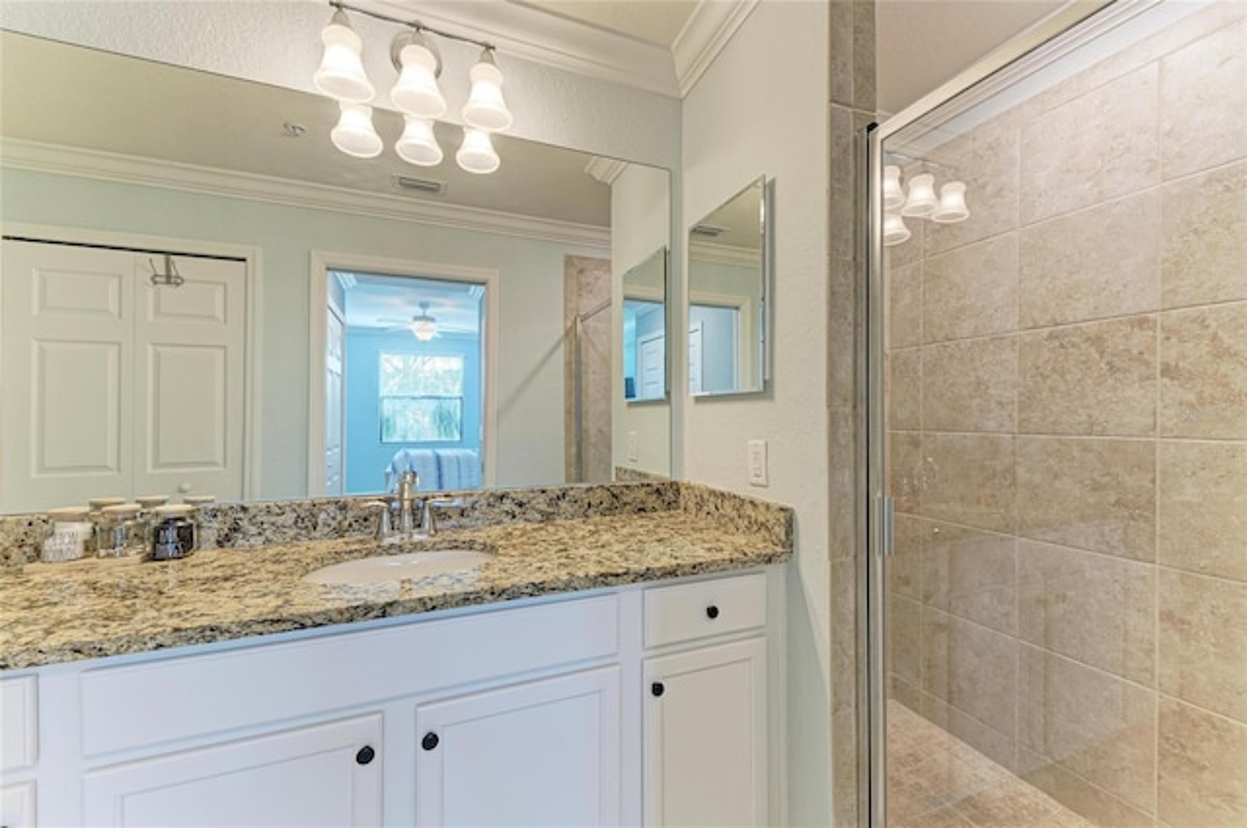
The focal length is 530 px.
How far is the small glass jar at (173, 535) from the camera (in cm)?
122.2
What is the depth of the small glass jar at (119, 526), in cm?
121.2
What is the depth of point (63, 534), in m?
1.185
